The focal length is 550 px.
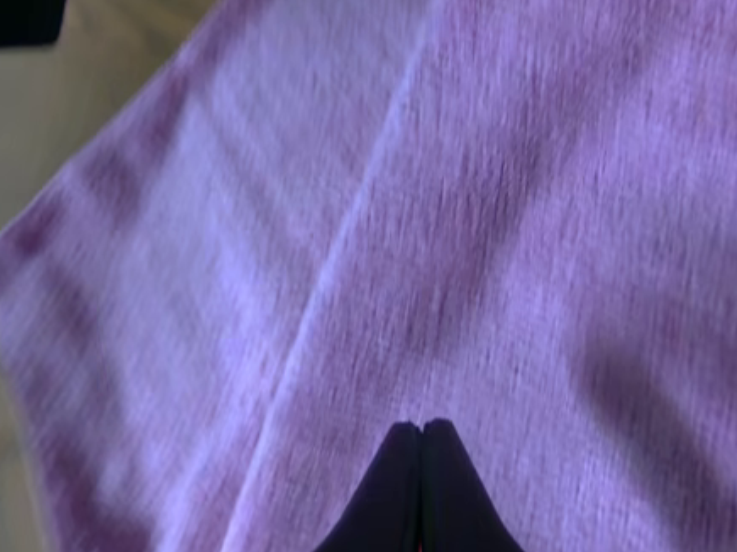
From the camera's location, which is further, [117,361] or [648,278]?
[117,361]

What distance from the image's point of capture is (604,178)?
0.121 m

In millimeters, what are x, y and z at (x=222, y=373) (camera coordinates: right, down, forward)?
(-49, 33, 194)

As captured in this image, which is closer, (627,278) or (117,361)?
(627,278)

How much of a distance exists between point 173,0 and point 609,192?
0.223m

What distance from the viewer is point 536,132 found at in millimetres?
132

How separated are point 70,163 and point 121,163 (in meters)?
0.051

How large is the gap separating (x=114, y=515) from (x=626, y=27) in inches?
9.25

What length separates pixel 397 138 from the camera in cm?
15.8

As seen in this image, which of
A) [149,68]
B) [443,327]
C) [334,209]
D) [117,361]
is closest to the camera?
[443,327]

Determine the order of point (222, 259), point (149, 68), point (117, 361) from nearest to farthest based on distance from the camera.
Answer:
1. point (222, 259)
2. point (117, 361)
3. point (149, 68)

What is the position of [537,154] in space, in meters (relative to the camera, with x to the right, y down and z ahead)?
(0.042, -0.030, 0.131)

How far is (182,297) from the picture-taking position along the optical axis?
0.708ft

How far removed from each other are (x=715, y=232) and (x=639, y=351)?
2.9cm

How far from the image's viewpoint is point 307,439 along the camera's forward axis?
160mm

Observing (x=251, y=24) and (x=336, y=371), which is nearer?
(x=336, y=371)

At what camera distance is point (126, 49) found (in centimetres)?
27.4

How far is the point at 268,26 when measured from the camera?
205mm

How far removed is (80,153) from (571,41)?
9.81 inches

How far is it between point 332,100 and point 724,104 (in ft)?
0.375

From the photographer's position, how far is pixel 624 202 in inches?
4.62

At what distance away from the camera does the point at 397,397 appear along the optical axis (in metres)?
0.146

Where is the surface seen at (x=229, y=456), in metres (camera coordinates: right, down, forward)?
(-0.044, 0.058, 0.182)
